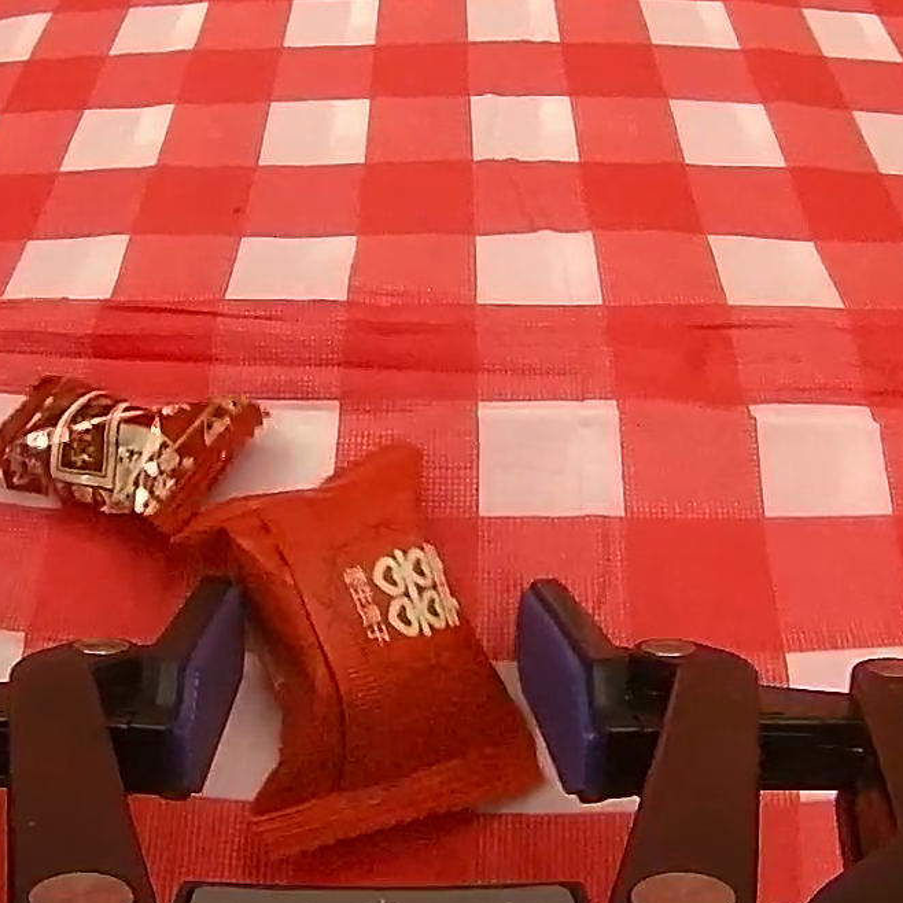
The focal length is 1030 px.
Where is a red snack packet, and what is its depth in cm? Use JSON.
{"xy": [401, 723], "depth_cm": 15.0}
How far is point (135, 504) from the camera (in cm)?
18.1
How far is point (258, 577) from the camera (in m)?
0.16
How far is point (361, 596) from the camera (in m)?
0.16
